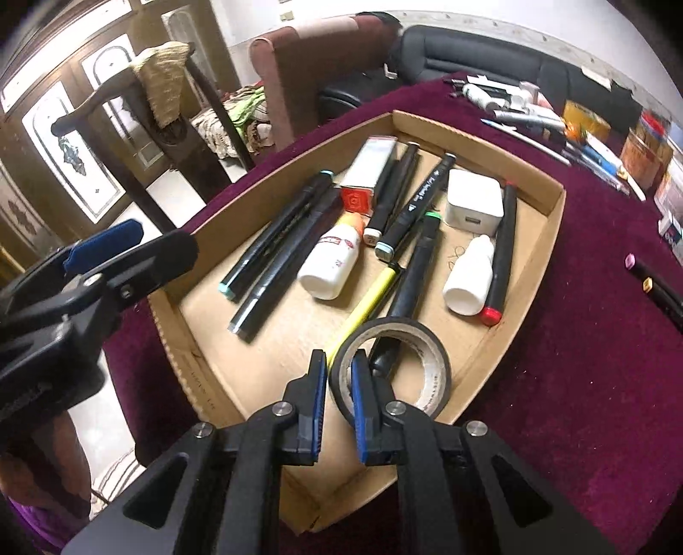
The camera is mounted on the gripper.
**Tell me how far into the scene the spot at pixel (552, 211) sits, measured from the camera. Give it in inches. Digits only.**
7

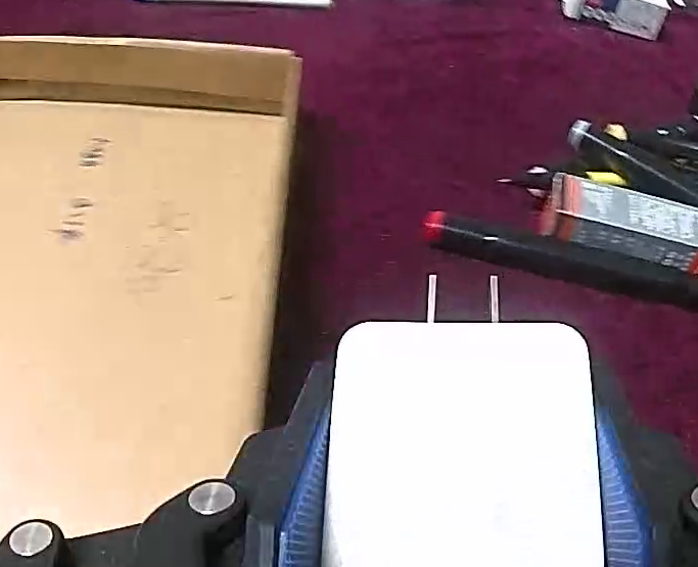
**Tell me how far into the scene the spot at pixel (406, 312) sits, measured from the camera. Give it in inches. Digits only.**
10

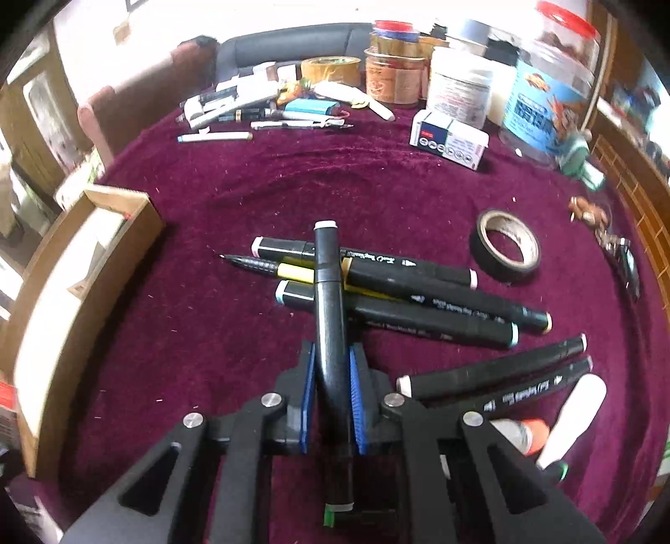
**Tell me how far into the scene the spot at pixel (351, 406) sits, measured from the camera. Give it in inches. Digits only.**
4

